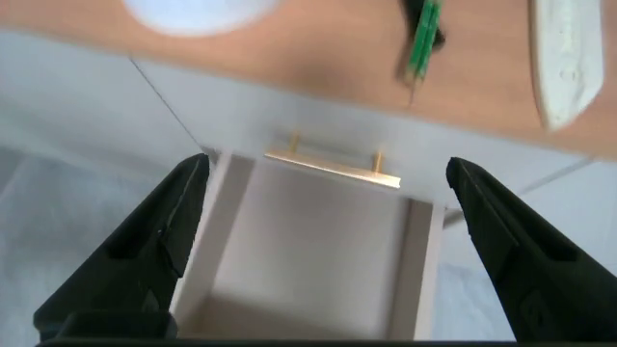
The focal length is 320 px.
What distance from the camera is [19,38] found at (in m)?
0.279

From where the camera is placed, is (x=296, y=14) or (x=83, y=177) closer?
(x=296, y=14)

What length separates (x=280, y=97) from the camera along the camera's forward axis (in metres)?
0.280

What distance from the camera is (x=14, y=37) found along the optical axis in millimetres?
278

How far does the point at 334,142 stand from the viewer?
1.127 ft

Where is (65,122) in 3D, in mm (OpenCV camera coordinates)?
(-379, -78, 489)

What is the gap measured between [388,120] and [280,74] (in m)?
0.105

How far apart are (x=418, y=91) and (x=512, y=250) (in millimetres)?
173

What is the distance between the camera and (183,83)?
0.967 feet

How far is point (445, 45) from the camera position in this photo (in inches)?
9.84

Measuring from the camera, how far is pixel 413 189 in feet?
1.397

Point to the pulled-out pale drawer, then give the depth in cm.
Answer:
[318,288], 56.1 cm

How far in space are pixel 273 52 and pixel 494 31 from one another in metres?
0.180

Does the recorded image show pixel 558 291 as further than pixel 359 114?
No

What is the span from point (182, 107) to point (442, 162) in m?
0.288

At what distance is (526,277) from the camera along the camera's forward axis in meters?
0.079

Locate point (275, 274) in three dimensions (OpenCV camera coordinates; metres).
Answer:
(-0.058, 0.186, 0.572)

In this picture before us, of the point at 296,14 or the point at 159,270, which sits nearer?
the point at 159,270
